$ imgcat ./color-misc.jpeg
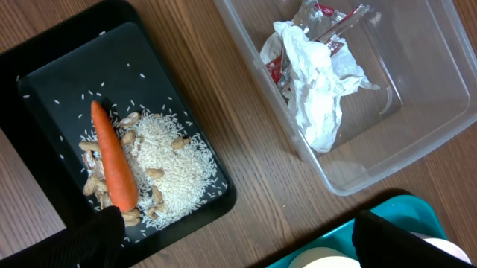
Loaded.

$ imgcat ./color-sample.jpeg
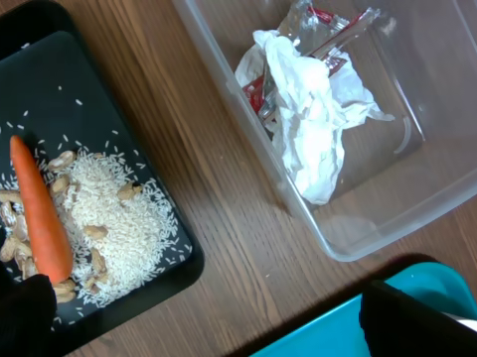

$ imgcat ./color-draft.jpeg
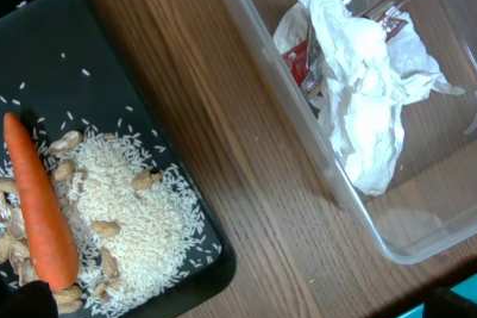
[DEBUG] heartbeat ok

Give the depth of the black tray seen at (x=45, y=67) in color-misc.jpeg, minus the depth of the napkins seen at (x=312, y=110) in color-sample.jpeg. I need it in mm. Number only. 39
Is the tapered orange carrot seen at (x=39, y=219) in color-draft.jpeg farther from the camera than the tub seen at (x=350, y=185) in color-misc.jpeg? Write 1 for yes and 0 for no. 1
